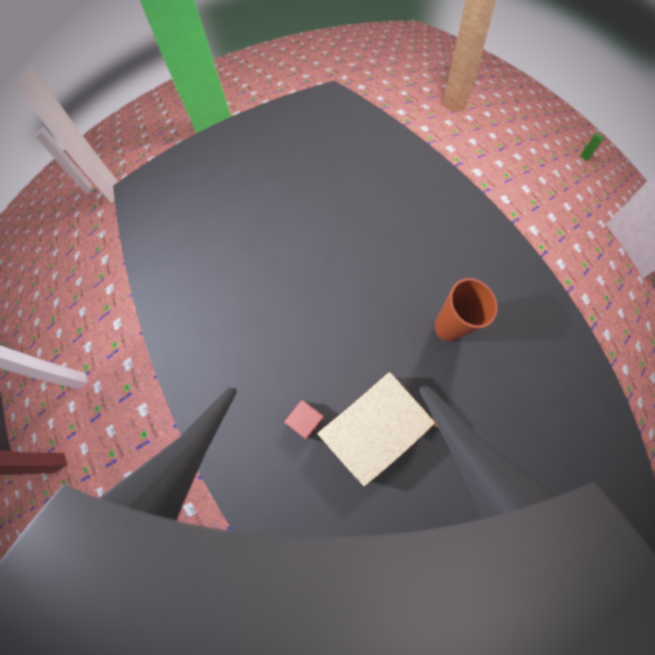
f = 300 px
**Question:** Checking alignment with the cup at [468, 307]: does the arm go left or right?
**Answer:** Right.

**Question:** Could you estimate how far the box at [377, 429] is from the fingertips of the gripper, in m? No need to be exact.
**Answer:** 0.29m.

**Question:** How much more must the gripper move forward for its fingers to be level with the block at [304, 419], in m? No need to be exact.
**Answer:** 0.25m.

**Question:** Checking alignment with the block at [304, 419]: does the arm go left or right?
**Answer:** Left.

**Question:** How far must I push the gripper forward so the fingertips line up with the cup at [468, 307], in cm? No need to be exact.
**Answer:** 32cm.

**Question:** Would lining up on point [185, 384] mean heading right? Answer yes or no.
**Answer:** No.

